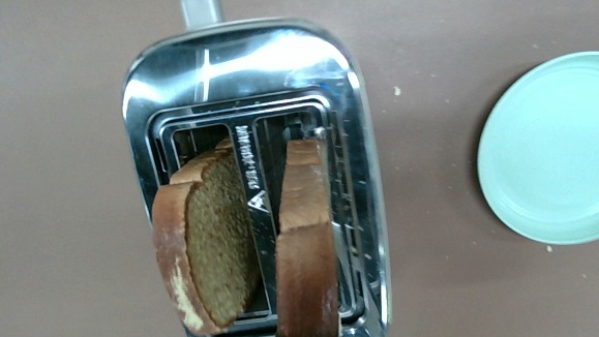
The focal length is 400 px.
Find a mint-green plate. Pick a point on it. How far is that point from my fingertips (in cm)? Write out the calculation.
Where the fingertips would meet: at (309, 333), depth ≈ 16.4 cm
Mint-green plate: at (571, 146), depth ≈ 41.7 cm
Ahead = object depth - fingertip depth = 41.7 - 16.4 = 25.3 cm
Right of the fingertips ≈ 25.9 cm
Down from the fingertips ≈ -10.0 cm
Straight-line distance = √(ahead² + right² + down²) = √(25.3² + 25.9² + (-10.0)²) = 37.6 cm
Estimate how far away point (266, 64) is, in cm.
23.0
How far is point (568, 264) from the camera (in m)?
0.462
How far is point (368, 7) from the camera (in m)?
0.390
